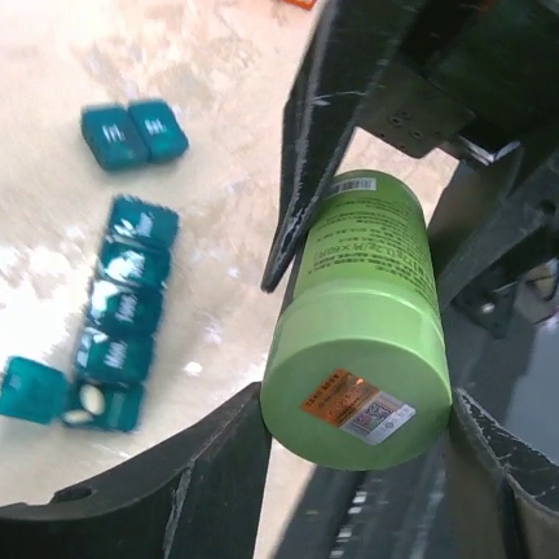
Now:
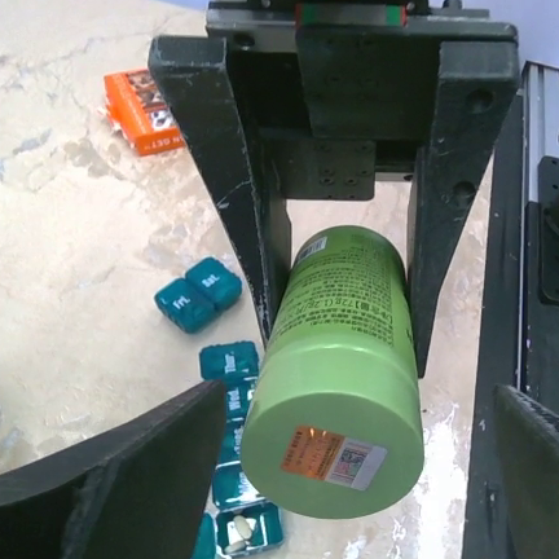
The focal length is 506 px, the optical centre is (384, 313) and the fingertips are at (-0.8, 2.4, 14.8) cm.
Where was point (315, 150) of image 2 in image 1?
[414, 91]
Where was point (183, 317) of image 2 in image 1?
[107, 150]
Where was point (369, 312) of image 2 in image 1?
[424, 278]
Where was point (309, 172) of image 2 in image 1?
[387, 105]
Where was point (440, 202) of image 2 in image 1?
[519, 208]
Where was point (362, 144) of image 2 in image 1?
[464, 111]
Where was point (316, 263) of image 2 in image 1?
[369, 202]
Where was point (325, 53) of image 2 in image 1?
[519, 18]
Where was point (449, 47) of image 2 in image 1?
out of view
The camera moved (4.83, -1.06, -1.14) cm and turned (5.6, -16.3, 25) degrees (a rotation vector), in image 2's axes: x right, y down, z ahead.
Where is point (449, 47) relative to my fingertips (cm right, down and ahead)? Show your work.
In image 1: out of view, so can't triangulate
Estimated depth ≈ 13.3 cm
Right of the camera = (x - centre x) * depth / focal length = (449 - 384) * 13.3 / 506 = 1.7 cm
Down from the camera = (y - centre y) * depth / focal length = (47 - 313) * 13.3 / 506 = -7.0 cm
Offset = (right, down, depth) - fingertips = (1.7, -7.0, 13.3) - (-0.8, 2.4, 14.8) = (2.5, -9.4, -1.5) cm
Between the fingers? no
